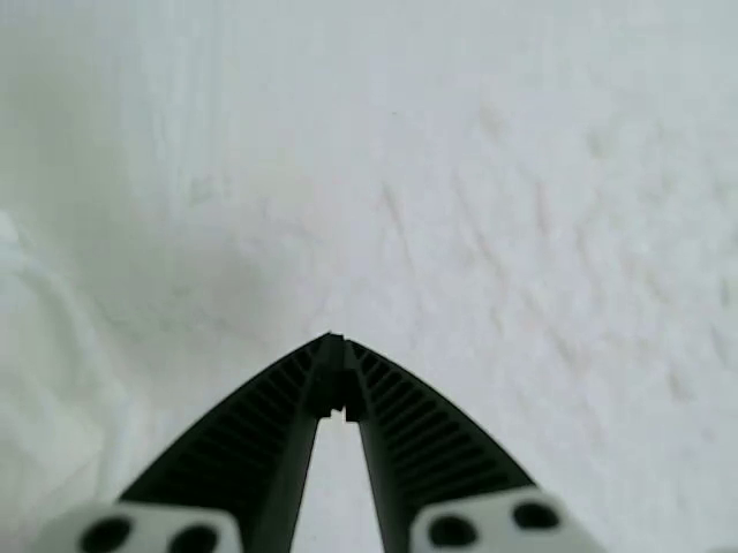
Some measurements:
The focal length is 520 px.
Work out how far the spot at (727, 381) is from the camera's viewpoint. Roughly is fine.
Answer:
17 cm
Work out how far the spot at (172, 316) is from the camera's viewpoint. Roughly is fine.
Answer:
18 cm
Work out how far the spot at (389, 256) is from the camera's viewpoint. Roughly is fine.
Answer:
17 cm
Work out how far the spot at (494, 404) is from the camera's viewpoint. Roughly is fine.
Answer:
17 cm
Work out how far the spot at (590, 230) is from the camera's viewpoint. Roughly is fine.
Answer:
17 cm
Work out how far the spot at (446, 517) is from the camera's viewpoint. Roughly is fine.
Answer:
8 cm
